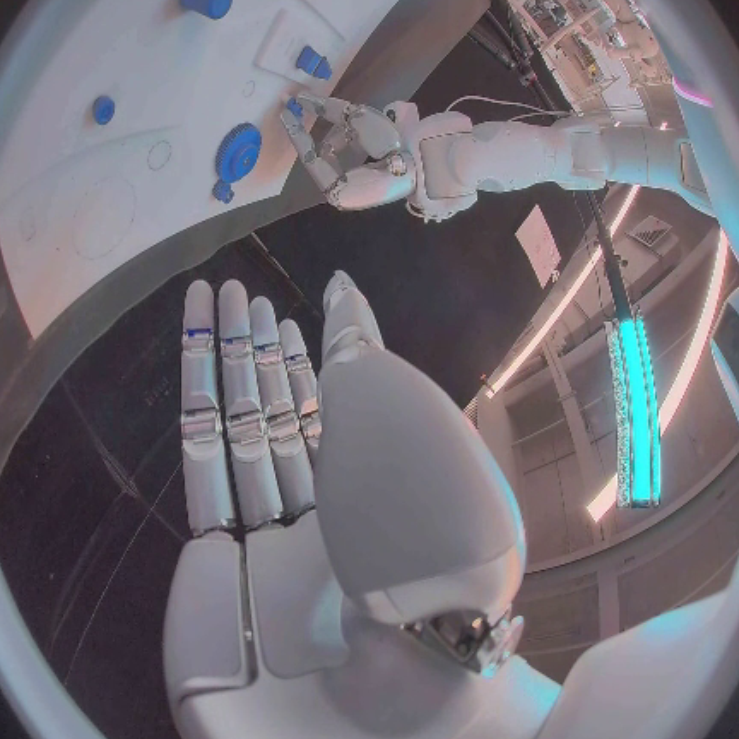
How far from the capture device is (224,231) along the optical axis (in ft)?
0.955

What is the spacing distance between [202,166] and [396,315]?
925mm

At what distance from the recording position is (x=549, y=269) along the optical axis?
959 millimetres

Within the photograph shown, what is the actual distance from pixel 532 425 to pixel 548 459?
0.379m

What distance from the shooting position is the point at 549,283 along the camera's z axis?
3.203 feet

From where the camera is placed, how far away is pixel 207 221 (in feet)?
0.778

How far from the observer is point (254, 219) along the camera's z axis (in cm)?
34.9

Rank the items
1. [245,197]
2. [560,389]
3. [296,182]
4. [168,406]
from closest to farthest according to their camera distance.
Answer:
[245,197] < [296,182] < [168,406] < [560,389]

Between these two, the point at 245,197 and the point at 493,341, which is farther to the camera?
the point at 493,341

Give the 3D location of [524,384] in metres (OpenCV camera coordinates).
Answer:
(2.046, 0.158, 2.646)

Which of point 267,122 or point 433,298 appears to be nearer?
point 267,122

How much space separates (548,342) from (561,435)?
86.7 cm

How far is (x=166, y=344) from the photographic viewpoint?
575 mm

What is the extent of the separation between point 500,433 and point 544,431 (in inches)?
21.57

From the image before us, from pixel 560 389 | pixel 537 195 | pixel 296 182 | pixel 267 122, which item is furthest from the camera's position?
pixel 560 389

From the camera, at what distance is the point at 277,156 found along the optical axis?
0.275 metres

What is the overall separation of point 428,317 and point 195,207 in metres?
0.985

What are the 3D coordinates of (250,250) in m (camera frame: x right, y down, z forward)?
(-0.575, -0.462, 0.970)

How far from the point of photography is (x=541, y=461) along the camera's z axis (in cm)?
210.2

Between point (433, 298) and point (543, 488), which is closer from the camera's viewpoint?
point (433, 298)

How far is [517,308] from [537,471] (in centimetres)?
192.4

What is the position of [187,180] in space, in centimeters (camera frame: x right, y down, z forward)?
(-18.6, -15.6, 16.0)

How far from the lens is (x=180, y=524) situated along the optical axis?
0.496 meters
